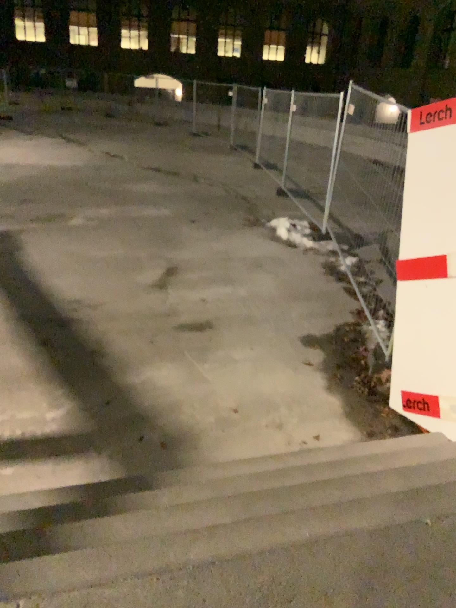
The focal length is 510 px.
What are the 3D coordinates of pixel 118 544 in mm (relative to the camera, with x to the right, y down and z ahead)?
(-399, 907, 1877)

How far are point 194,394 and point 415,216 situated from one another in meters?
2.02

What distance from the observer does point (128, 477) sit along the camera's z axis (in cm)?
280

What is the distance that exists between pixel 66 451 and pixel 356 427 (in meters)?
1.93

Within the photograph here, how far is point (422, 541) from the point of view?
173 centimetres

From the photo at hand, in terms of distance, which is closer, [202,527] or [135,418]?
[202,527]

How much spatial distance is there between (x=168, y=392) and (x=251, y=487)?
1.49 metres

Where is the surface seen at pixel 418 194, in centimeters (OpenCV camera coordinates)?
(127, -68, 340)

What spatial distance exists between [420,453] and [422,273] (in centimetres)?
121

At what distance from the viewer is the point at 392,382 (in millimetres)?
3709

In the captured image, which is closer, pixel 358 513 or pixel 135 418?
pixel 358 513

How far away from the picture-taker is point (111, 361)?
4137 millimetres

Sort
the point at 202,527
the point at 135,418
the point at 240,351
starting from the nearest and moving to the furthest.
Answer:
the point at 202,527 → the point at 135,418 → the point at 240,351

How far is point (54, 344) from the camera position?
4270mm

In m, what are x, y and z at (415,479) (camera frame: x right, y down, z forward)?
(0.90, 0.87, 2.43)

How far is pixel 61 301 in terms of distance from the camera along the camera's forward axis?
197 inches

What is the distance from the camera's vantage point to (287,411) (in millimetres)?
3711

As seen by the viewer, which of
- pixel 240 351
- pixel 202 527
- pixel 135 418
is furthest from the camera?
pixel 240 351

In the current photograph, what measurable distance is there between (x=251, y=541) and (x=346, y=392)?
2.31 m

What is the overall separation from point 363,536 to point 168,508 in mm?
926

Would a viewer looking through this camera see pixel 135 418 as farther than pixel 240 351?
No

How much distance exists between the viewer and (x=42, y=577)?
5.23 ft

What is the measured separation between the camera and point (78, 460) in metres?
3.09
